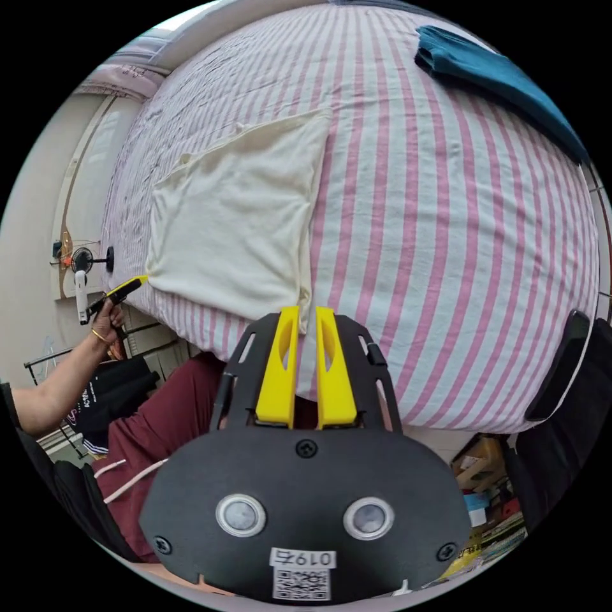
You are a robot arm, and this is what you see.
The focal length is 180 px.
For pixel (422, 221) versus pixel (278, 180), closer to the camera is pixel (422, 221).
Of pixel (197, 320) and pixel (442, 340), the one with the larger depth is pixel (197, 320).
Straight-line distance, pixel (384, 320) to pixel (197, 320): 0.321 m.
